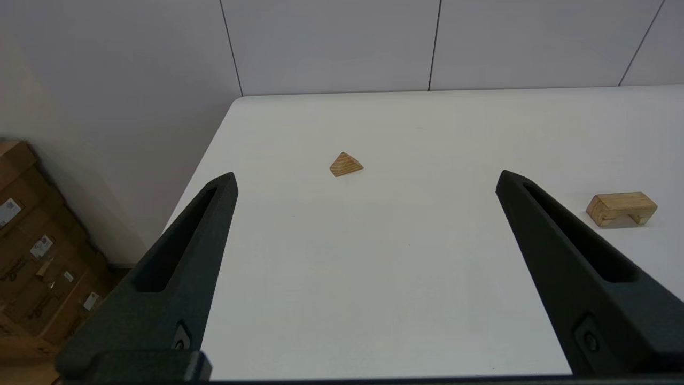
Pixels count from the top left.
between pixel (452, 123) and the small triangular block at (346, 164) which is further from camera
=> Pixel (452, 123)
Which is closer: pixel (495, 238), pixel (168, 296)?
=> Pixel (168, 296)
Please tell me the depth of the arched block at (622, 207) as seen from the camera. In inches, please.
=> 16.0 inches
The arched block at (622, 207) to the small triangular block at (346, 164), how far? In inches, please.
=> 14.1 inches
In three-dimensional space, how far apart are pixel (168, 296) and pixel (582, 362)? In inches, please.
=> 3.7 inches
